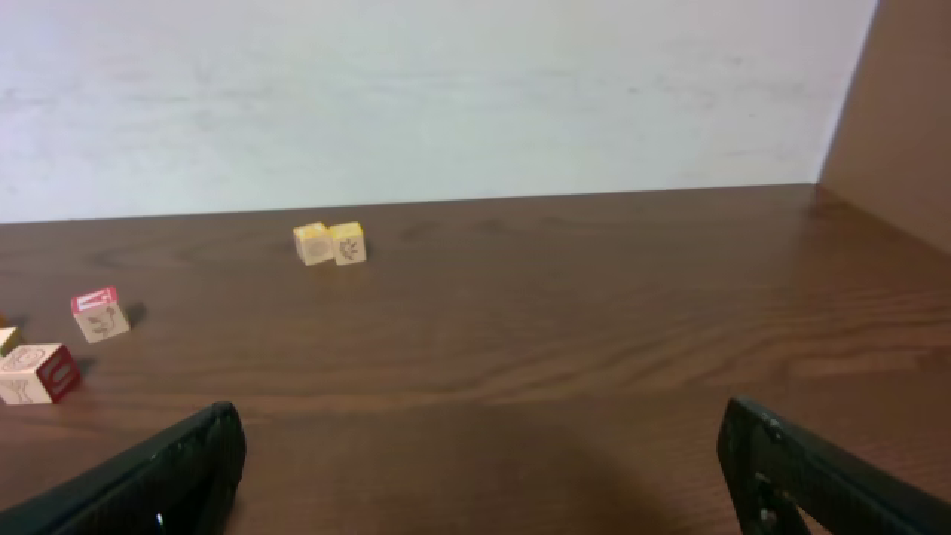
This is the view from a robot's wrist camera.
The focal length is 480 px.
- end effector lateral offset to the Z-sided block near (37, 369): left by 11 inches
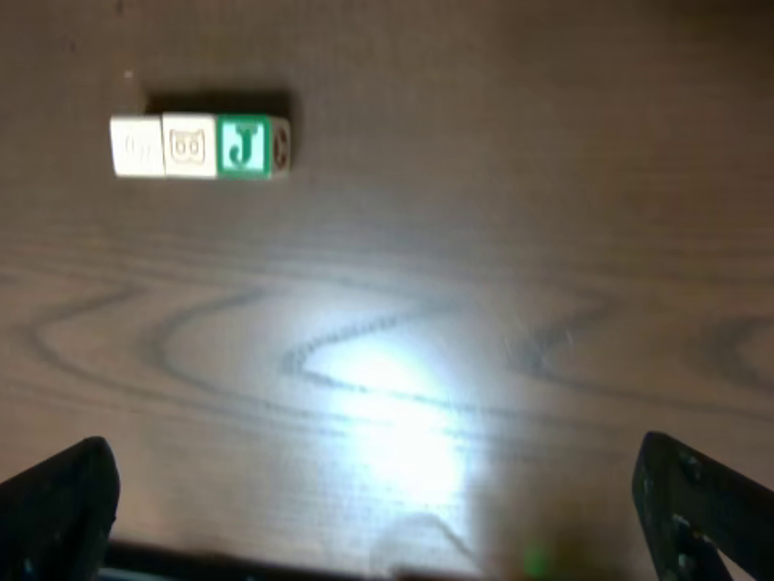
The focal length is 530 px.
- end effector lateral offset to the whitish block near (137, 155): left by 5 inches
